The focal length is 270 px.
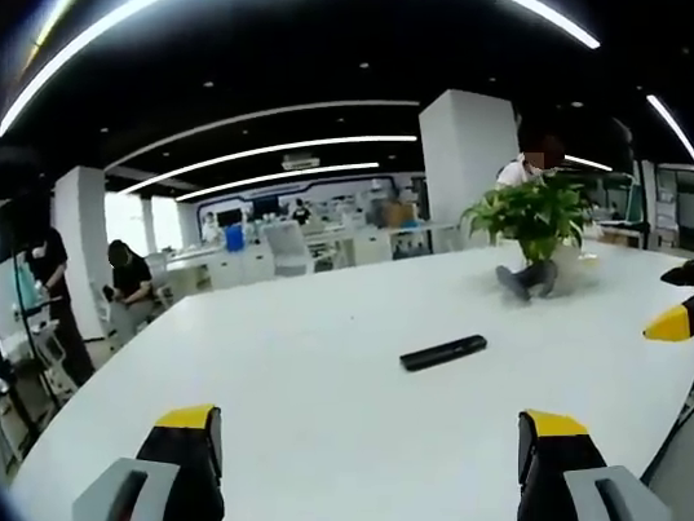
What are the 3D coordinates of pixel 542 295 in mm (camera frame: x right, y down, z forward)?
(481, 81, 548)

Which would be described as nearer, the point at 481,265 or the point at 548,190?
the point at 548,190

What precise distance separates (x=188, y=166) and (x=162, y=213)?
4.356 feet

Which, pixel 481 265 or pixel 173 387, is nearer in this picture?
pixel 173 387

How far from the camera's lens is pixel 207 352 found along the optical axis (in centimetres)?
52.9

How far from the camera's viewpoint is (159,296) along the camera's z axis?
2.10 m

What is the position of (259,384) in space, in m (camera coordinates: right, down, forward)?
(-0.147, 0.198, 0.396)

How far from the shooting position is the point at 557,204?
53.1cm

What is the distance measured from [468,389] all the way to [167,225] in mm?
6288

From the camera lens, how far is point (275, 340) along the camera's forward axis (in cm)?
55.9

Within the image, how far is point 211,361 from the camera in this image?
487mm

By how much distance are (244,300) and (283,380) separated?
0.57 metres

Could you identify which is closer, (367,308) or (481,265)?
(367,308)

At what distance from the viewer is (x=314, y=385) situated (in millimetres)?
380

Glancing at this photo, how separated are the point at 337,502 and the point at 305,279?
0.94 metres

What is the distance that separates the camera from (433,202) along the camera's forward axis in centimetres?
381.8

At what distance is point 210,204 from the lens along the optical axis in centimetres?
528.4

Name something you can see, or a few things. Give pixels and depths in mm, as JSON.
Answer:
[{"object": "white table", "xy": [334, 459], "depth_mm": 233}]
